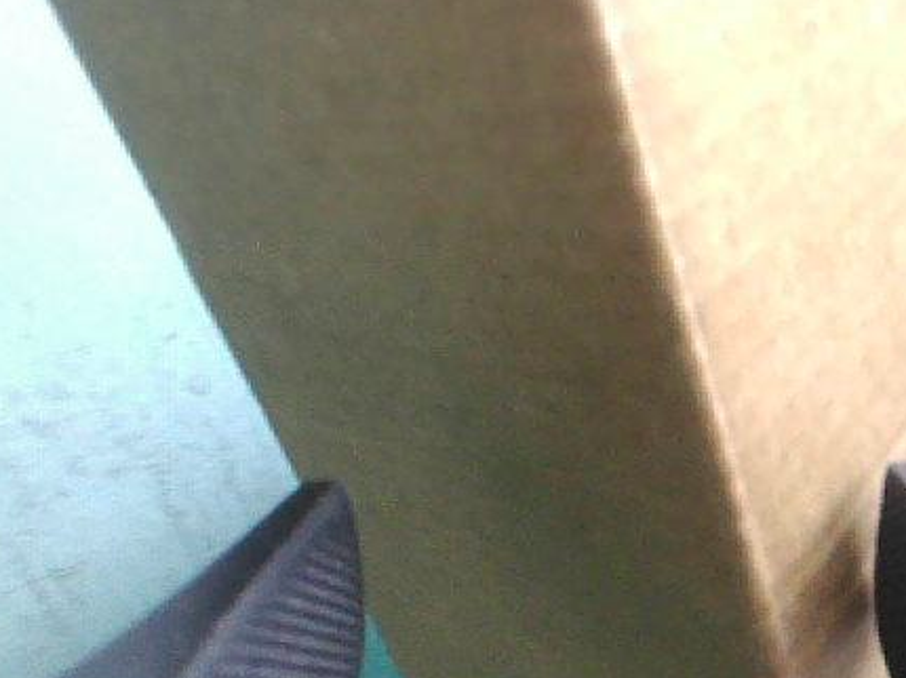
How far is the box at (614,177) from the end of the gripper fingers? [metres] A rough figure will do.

0.05 m

